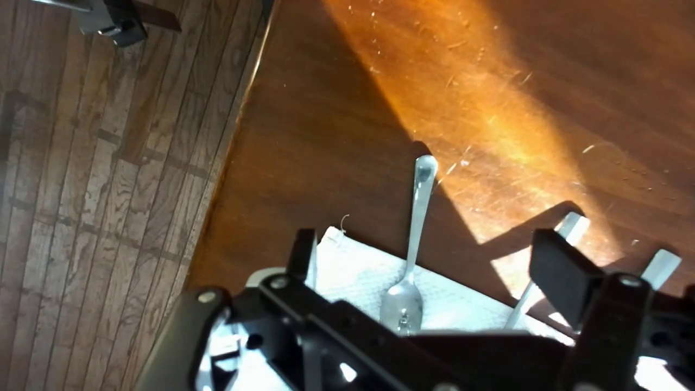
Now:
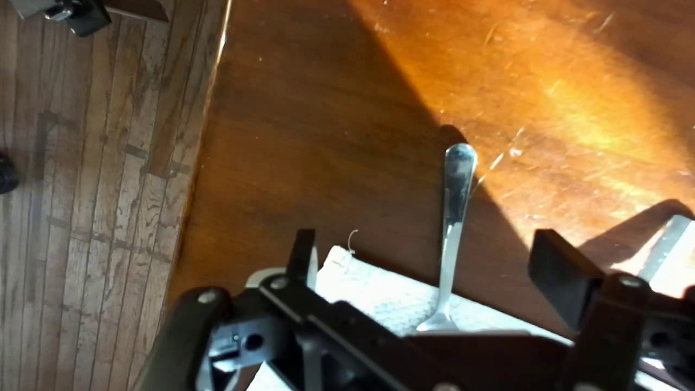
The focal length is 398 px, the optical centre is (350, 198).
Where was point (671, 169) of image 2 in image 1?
[568, 179]
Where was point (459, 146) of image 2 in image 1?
[426, 157]
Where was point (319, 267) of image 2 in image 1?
[318, 243]
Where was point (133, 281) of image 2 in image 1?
[99, 265]
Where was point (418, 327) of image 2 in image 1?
[389, 290]
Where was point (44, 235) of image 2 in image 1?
[5, 216]
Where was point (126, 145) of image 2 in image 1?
[98, 130]
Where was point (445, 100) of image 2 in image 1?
[417, 123]
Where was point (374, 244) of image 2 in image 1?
[360, 226]
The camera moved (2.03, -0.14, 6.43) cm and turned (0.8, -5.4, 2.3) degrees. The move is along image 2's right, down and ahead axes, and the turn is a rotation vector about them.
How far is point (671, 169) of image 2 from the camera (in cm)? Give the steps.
In image 1: (568, 179)
Lens distortion: small
Corrected for the turn = (568, 179) rotated by (-0.8, 5.4, -2.3) degrees = (618, 174)
Parallax in x = 618 - 671 = -53 px
Pixels from centre = 618 - 350 = 268 px
Depth = (focal length * move right - pixels from centre * move ahead) / parallax = (398 * 2.03 - 268 * 6.43) / (-53) = (807.94 - 1723.24) / (-53) = -915.3 / (-53) = 17.3 cm
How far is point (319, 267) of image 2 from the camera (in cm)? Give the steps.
In image 1: (318, 243)
Lens distortion: small
Corrected for the turn = (318, 243) rotated by (-0.8, 5.4, -2.3) degrees = (357, 249)
Parallax in x = 357 - 319 = 38 px
Pixels from centre = 357 - 350 = 7 px
Depth = (focal length * move right - pixels from centre * move ahead) / parallax = (398 * 2.03 - 7 * 6.43) / 38 = (807.94 - 45.01) / 38 = 762.93 / 38 = 20.1 cm
